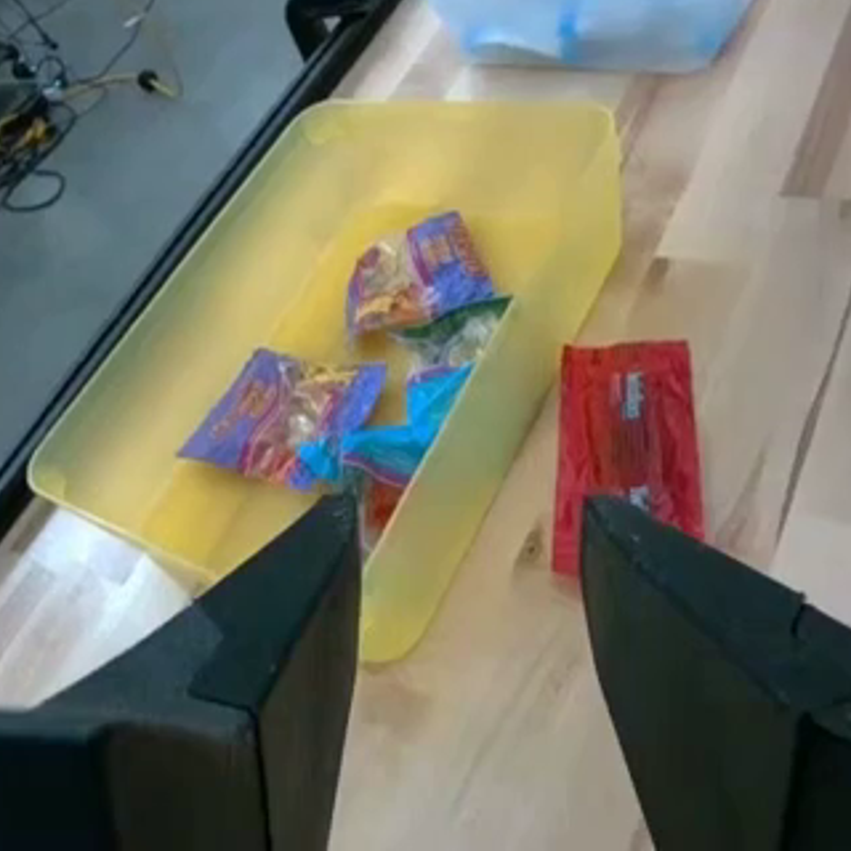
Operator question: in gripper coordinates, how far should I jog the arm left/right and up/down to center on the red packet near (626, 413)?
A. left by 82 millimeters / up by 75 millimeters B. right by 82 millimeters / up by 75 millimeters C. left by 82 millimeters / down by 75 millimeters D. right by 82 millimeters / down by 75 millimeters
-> D
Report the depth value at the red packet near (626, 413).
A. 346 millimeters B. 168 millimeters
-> A
